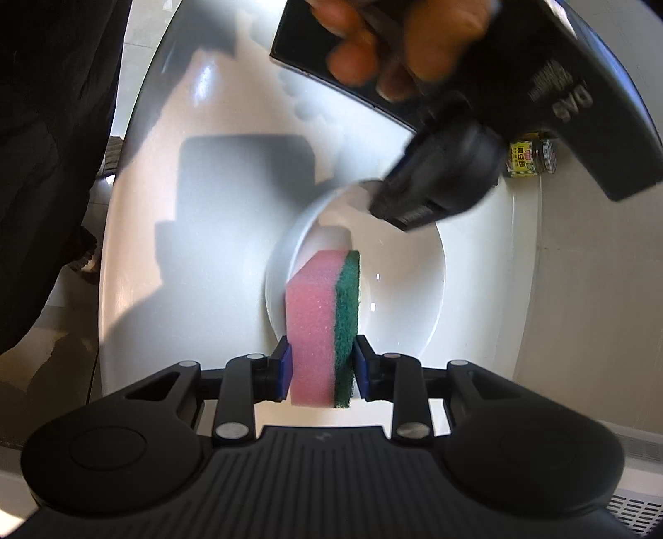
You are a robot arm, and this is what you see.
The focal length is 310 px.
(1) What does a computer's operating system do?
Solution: It manages the computer's hardware and lets other programs run on it.
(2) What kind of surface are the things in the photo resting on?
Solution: They are on a smooth, shiny white surface with rounded edges.
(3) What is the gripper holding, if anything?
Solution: A pink and green sponge
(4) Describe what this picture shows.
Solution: A black gripper holds a pink and green sponge over a white bowl on a glossy white surface, while a hand holds a black device nearby.
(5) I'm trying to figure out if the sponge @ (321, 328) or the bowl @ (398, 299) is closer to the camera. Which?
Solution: It's the sponge.
